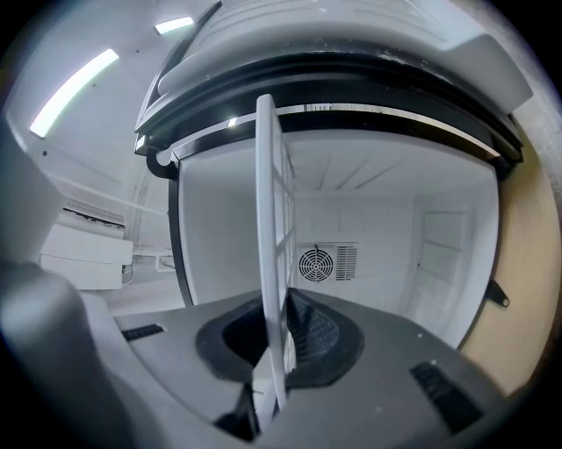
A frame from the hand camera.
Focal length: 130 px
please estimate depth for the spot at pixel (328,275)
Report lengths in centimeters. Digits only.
27.3
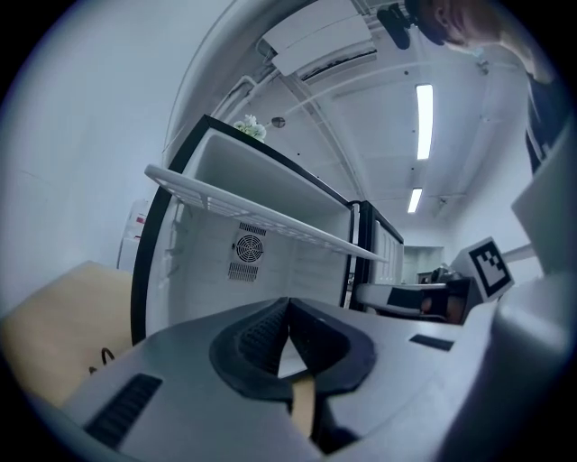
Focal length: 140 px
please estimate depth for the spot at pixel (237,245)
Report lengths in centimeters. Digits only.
33.0
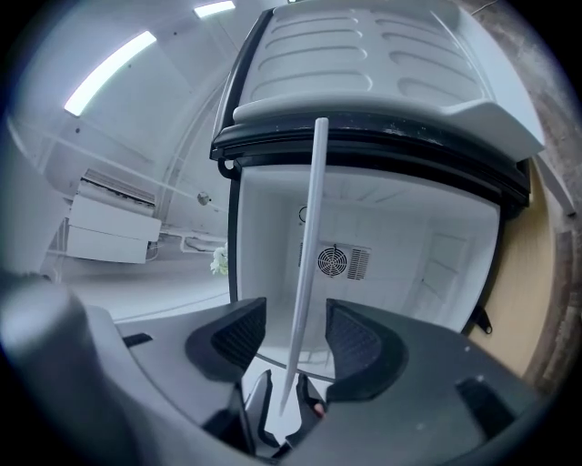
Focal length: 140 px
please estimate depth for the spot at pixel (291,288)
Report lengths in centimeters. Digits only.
33.9
